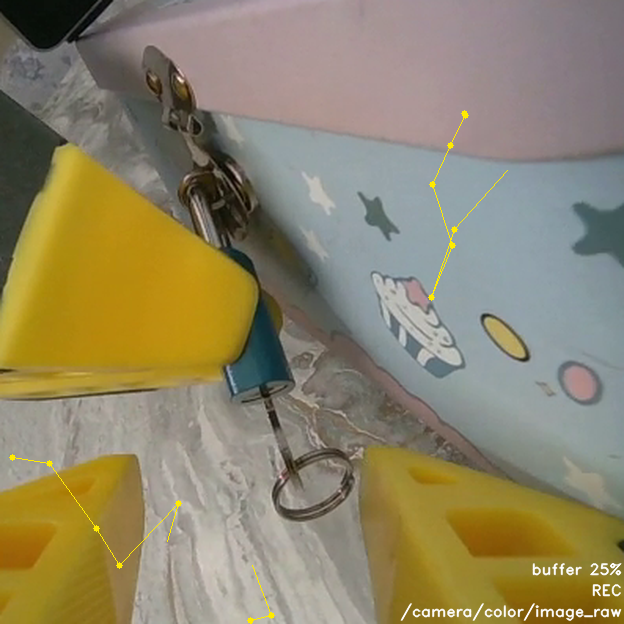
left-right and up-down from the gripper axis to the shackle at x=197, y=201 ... left 1.0 centimeters, then up 3.1 centimeters
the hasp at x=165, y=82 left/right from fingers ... left 1.5 centimeters
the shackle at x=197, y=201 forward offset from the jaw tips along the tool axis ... 3.6 centimeters
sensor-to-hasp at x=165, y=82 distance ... 11.0 centimeters
